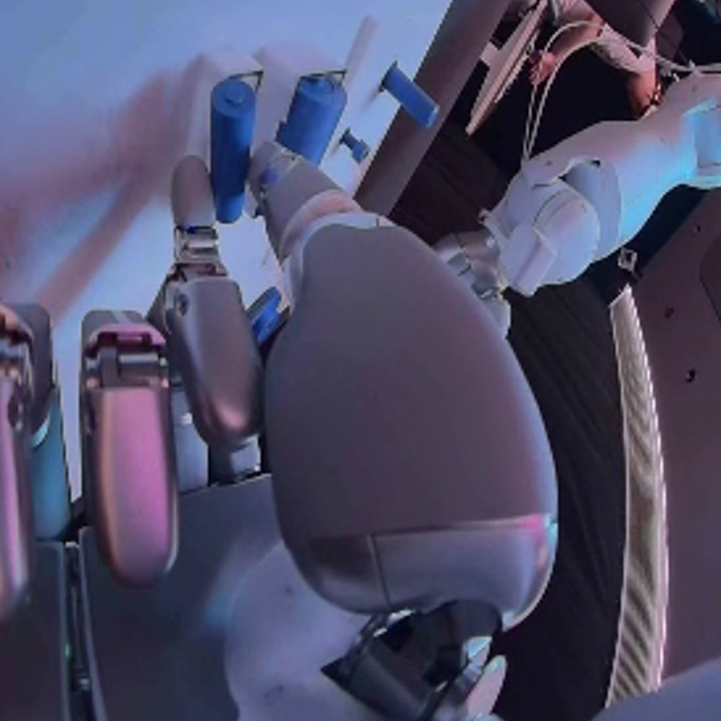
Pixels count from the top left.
Say the depth of the spot at (90, 32). Use metres. 0.054 meters
For this image, determine the depth of the spot at (124, 169). Use metres. 0.095 meters
How far is the spot at (101, 64) from me, looking through this camera, in metres? 0.062 meters
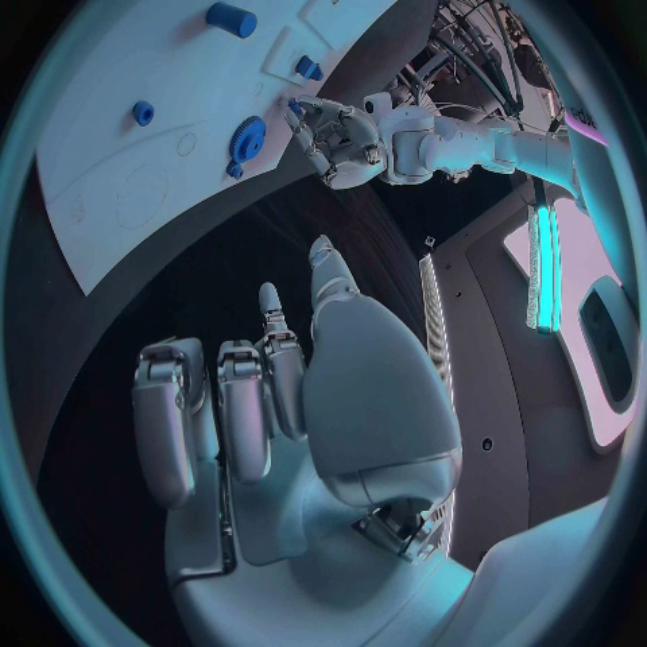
Say the depth of the spot at (457, 365). Use metres. 1.529 meters
For this image, determine the depth of the spot at (464, 255). Use metres. 2.102 meters
How far is the spot at (454, 254) from me, looking through this camera, in metres? 2.256 meters
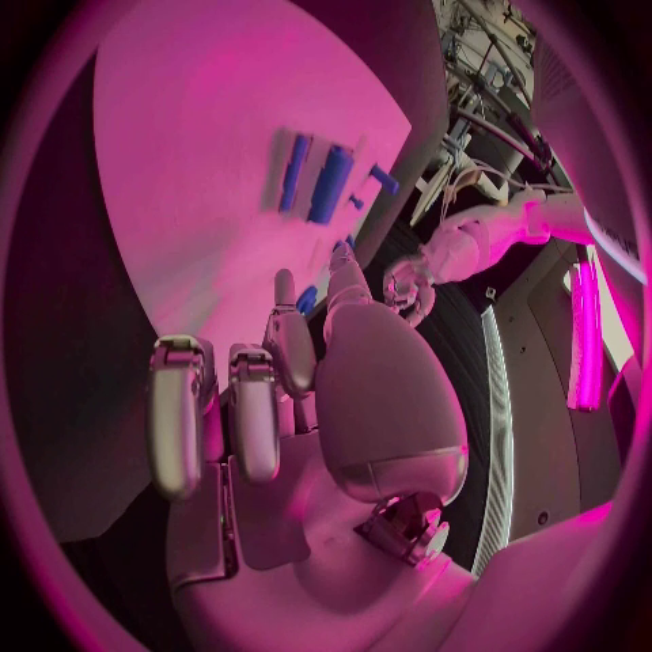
Say the depth of the spot at (279, 182). Use metres. 0.131 meters
For this image, determine the depth of the spot at (317, 148). Use metres. 0.117 meters
How far is the spot at (277, 181) from me, looking through this camera, in metres? 0.129 meters
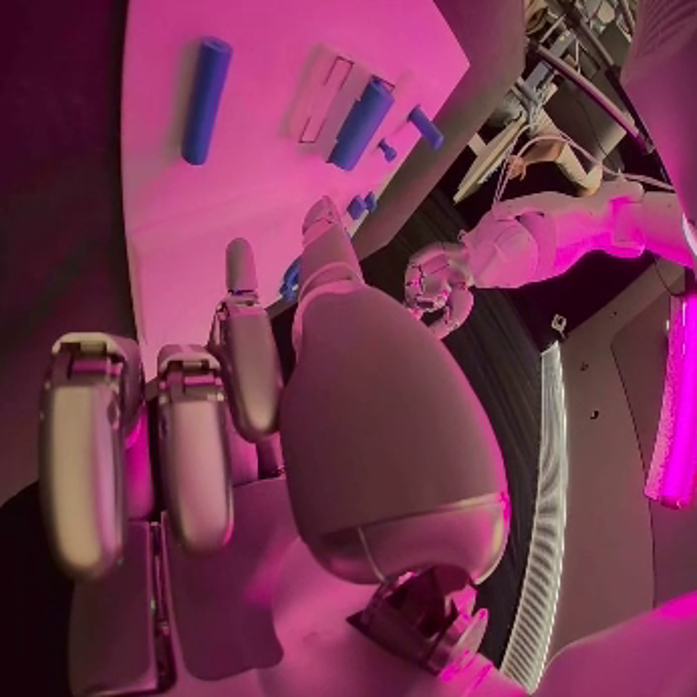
Say the depth of the spot at (137, 240). Use metres. 0.127 meters
For this image, determine the depth of the spot at (522, 339). Use metres. 2.413 meters
How far is the spot at (347, 123) from me, looking through this camera, in metres? 0.172 meters
